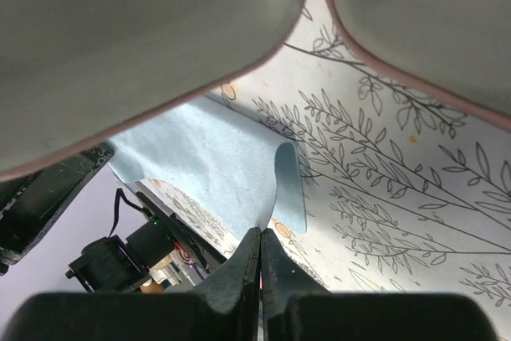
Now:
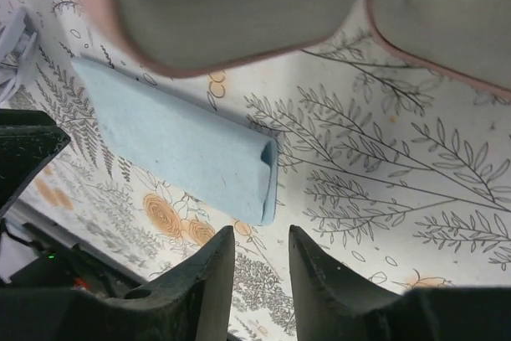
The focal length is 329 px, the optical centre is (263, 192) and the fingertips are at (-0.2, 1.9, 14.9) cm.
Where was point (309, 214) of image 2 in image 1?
[339, 230]
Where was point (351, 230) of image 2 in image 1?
[386, 258]
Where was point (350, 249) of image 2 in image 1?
[388, 276]
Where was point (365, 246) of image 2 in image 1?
[404, 278]
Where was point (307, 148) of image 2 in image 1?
[323, 161]
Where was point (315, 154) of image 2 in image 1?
[332, 169]
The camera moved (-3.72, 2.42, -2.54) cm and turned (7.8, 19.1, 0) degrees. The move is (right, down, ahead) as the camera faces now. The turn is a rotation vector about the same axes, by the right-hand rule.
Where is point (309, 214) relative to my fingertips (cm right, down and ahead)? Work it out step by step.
Same point in image 1: (339, 230)
Lens distortion: small
With the camera's turn undone = (339, 230) rotated by (-7.8, -19.1, 0) degrees = (228, 276)
Shift in x = 228 - 309 = -81 px
Pixels from centre = 228 - 263 = -35 px
Depth = (focal length * move right - pixels from centre * move ahead) / shift = (329 * (-3.72) - (-35) * (-2.54)) / (-81) = (-1223.88 - 88.9) / (-81) = -1312.78 / (-81) = 16.2 cm
Right of the camera = (x - centre x) * depth / focal length = (309 - 263) * 16.2 / 329 = 2.3 cm
Down from the camera = (y - centre y) * depth / focal length = (214 - 192) * 16.2 / 329 = 1.1 cm
From the fingertips = (right, down, depth) - fingertips = (2.3, 1.1, 16.2) - (-0.2, 1.9, 14.9) = (2.5, -0.8, 1.3) cm
Between the fingers? maybe
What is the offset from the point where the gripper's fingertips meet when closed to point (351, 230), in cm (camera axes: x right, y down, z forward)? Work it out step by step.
Same point in image 1: (386, 258)
Lens distortion: small
With the camera's turn undone = (386, 258) rotated by (-7.8, -19.1, 0) degrees = (273, 301)
Shift in x = 273 - 351 = -78 px
Pixels from centre = 273 - 263 = 10 px
Depth = (focal length * move right - pixels from centre * move ahead) / shift = (329 * (-3.72) - 10 * (-2.54)) / (-78) = (-1223.88 - (-25.4)) / (-78) = -1198.48 / (-78) = 15.4 cm
Right of the camera = (x - centre x) * depth / focal length = (351 - 263) * 15.4 / 329 = 4.1 cm
Down from the camera = (y - centre y) * depth / focal length = (230 - 192) * 15.4 / 329 = 1.8 cm
From the fingertips = (right, down, depth) - fingertips = (4.1, 1.8, 15.4) - (-0.2, 1.9, 14.9) = (4.3, -0.1, 0.5) cm
Between the fingers? maybe
